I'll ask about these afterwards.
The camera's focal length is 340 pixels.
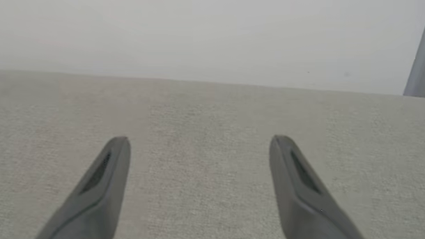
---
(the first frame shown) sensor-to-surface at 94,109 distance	39.5 cm.
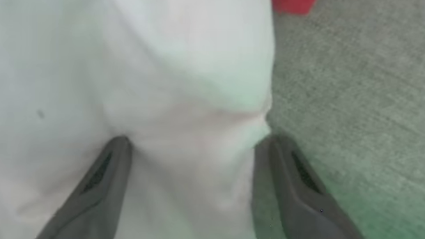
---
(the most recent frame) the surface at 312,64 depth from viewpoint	9.8 cm.
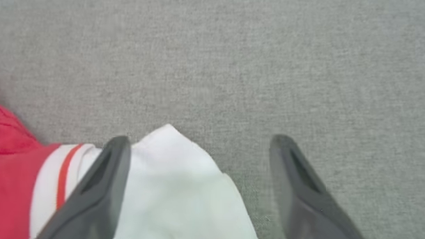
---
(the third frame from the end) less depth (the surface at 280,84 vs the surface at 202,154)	The surface at 202,154.
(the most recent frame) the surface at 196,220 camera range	16.3 cm.
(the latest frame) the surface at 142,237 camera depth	16.3 cm.
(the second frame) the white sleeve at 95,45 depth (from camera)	9.3 cm.
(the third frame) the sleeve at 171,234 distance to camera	16.4 cm.
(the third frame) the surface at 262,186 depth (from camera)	19.8 cm.
